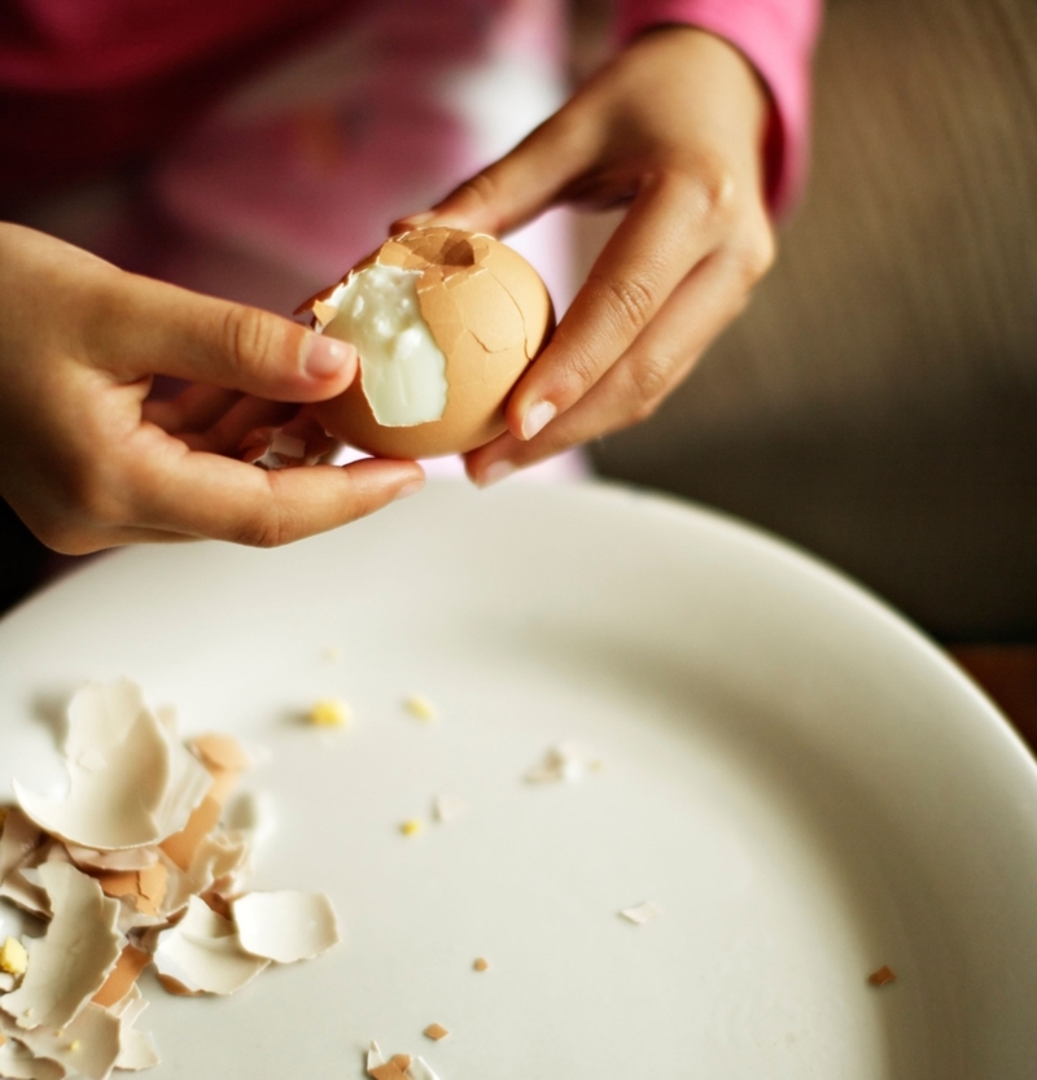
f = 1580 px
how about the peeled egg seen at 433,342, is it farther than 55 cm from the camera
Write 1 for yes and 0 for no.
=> 0
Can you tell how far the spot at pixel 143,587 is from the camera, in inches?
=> 14.7 in.
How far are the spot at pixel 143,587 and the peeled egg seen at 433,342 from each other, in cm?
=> 11.8 cm.
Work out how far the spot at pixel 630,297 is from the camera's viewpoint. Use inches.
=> 12.4 in.
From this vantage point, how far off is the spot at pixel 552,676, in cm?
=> 37.6 cm.
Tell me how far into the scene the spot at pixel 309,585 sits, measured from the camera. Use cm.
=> 38.6 cm.
